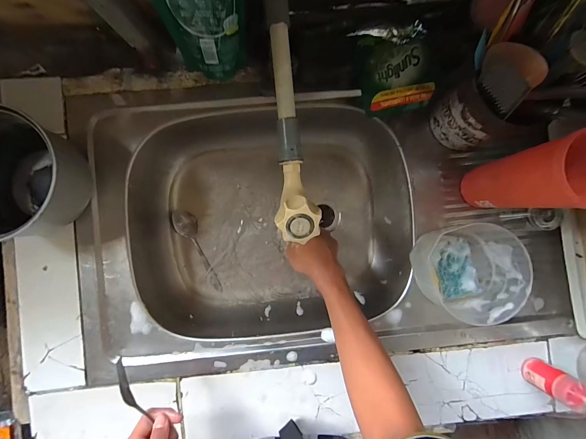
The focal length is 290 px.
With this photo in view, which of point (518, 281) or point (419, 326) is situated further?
point (419, 326)

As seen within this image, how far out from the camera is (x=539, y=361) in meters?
0.451

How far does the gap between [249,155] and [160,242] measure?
9.36 inches

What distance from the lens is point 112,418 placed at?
472 mm

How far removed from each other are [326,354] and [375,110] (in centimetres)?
39.0

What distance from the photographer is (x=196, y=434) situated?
0.456m

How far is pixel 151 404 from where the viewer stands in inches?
17.72

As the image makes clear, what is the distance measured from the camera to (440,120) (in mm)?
454

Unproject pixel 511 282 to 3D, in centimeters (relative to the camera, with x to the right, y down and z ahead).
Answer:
(33.2, 9.6, 43.4)

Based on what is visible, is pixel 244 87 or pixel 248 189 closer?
pixel 244 87

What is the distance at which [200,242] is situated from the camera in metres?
0.567

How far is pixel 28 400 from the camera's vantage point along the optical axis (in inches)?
17.61

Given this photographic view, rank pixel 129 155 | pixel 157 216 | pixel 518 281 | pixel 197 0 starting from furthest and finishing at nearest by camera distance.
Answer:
1. pixel 157 216
2. pixel 129 155
3. pixel 518 281
4. pixel 197 0

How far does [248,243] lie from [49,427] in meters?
0.426

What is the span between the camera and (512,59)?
0.314m

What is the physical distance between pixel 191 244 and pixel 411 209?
0.415 metres

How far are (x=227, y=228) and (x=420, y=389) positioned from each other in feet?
1.438

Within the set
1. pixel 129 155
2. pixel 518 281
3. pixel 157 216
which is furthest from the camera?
pixel 157 216

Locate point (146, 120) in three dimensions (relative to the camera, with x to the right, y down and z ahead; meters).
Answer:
(-0.243, -0.165, 0.473)

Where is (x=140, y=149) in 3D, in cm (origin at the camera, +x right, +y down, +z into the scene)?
(-25.6, -11.7, 47.9)

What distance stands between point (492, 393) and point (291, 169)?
48.5cm

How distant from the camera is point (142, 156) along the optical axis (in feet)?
1.602
